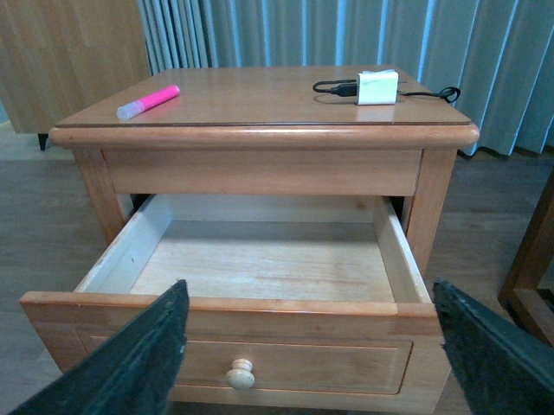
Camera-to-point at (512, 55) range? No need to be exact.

Roughly 1.34 m from the viewpoint.

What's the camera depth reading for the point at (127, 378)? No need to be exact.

Estimated at 0.07 m.

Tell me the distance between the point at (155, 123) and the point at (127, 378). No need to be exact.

About 0.37 m, straight-line.

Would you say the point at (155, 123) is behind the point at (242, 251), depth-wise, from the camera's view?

no

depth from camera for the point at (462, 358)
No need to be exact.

The camera is 0.09 m from the point at (462, 358).

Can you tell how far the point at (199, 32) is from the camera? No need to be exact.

Approximately 1.38 m.

